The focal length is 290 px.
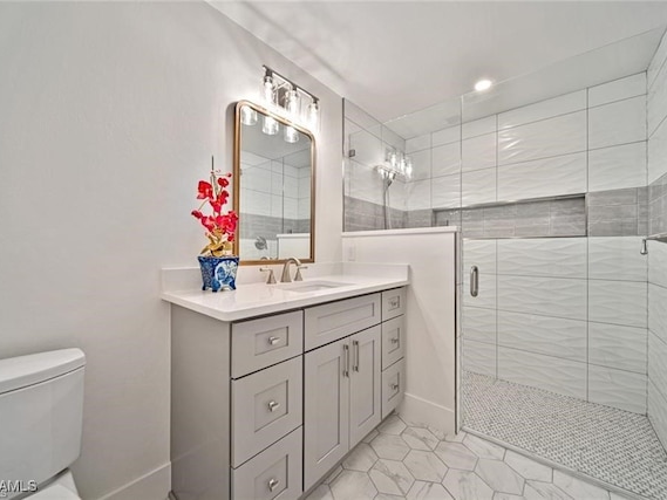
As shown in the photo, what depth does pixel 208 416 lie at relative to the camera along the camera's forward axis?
3.39 feet

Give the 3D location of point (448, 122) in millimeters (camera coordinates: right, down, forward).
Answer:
(889, -992, 2255)

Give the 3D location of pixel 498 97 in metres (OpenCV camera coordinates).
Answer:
(1.21, -1.12, 2.14)

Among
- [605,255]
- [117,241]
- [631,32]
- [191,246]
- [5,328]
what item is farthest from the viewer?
[605,255]

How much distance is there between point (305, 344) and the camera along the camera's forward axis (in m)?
1.17

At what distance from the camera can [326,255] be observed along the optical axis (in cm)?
216

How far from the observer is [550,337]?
7.17 feet

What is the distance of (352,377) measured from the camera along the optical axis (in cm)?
141

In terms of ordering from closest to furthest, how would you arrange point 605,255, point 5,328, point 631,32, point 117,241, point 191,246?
point 5,328, point 117,241, point 191,246, point 631,32, point 605,255

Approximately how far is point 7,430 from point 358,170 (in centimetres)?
228

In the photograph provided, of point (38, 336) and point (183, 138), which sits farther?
point (183, 138)

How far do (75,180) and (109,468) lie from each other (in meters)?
1.11

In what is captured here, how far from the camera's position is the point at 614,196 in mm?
1953

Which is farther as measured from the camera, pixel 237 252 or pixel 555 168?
pixel 555 168

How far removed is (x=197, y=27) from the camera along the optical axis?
1399 mm

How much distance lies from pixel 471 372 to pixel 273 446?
2.02 metres

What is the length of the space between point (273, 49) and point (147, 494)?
2.35m

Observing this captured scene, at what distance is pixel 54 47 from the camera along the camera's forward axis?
1.00 meters

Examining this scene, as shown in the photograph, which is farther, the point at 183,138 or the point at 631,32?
the point at 631,32

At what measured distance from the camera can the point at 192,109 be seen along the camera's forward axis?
4.51 ft

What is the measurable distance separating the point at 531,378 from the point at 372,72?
2567mm

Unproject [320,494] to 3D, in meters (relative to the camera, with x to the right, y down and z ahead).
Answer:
(-0.06, 1.06, 1.26)

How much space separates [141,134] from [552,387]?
9.91ft
